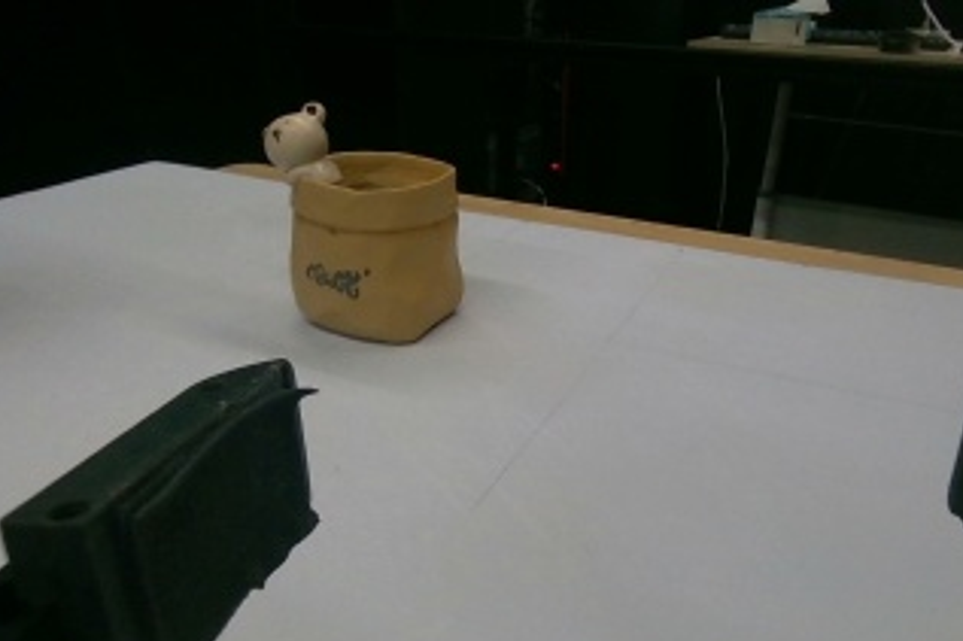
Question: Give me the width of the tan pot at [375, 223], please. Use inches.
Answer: 3.0

